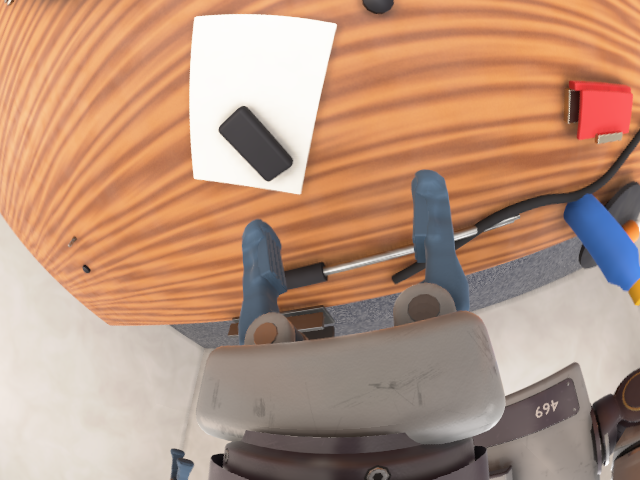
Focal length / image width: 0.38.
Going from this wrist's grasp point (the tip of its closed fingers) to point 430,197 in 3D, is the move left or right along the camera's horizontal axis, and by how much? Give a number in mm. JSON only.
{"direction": "right", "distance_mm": 35}

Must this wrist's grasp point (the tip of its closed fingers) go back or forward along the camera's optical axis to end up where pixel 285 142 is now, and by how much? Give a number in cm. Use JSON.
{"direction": "forward", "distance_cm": 5.0}

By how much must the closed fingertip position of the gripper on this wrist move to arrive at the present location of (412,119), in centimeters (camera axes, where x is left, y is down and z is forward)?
(-5.9, -7.5, 3.5)

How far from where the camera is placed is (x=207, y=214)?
22.5cm

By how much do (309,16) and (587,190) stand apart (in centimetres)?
34.9

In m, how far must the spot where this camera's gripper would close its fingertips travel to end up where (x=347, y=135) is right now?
0.080

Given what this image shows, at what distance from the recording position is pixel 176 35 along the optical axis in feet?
0.356

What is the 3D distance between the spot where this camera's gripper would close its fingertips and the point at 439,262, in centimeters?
6.2

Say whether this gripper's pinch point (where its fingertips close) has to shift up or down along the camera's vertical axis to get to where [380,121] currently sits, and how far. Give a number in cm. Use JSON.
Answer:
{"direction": "up", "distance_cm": 7.2}

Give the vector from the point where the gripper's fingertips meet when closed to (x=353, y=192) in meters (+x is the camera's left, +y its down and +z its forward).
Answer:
(-0.018, -0.026, 0.083)

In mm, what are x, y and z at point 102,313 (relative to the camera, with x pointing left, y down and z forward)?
(623, 210, 471)

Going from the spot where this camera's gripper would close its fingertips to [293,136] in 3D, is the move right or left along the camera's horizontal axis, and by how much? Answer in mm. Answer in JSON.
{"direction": "left", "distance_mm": 30}

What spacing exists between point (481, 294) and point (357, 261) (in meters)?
1.911

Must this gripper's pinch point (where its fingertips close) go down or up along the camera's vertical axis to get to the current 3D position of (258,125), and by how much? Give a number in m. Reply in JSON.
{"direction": "up", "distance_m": 0.065}

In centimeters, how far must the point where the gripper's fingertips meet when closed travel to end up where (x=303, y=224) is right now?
11.2

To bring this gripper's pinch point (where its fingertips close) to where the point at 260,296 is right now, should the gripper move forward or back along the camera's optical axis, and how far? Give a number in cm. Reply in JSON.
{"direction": "back", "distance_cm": 3.1}

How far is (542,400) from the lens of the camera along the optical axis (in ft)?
0.539

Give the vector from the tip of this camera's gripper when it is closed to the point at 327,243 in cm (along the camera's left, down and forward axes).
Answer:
(0.3, 1.9, 12.6)

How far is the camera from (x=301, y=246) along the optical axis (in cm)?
25.2

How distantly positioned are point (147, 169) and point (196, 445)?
2.930 m
